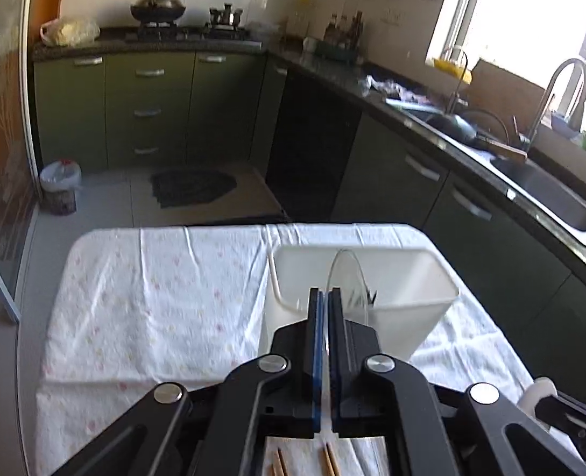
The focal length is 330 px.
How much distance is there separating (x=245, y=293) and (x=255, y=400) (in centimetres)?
34.2

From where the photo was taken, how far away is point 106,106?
141.0cm

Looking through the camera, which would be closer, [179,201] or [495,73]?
[495,73]

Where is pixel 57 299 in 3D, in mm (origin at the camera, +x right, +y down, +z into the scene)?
(-289, 79, 324)

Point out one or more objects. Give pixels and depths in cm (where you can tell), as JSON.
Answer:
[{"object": "white utensil basket", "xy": [411, 312], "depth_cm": 22.2}, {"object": "clear plastic spoon", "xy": [346, 277]}]

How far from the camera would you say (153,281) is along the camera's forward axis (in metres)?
0.389

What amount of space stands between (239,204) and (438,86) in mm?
1201

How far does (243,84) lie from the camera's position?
1671 millimetres

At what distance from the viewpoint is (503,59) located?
1.100m

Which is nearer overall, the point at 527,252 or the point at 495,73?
the point at 527,252

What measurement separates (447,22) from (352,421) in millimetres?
1767

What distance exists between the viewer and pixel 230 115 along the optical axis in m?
1.775

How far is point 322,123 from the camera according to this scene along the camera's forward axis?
1.260m

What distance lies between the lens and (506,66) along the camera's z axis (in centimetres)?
109.8

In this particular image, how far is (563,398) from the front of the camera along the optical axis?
138 mm

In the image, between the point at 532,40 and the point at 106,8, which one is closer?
the point at 532,40

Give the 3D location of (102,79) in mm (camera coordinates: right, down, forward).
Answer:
(-968, -756, 1309)

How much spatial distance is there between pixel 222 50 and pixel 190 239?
143.4cm
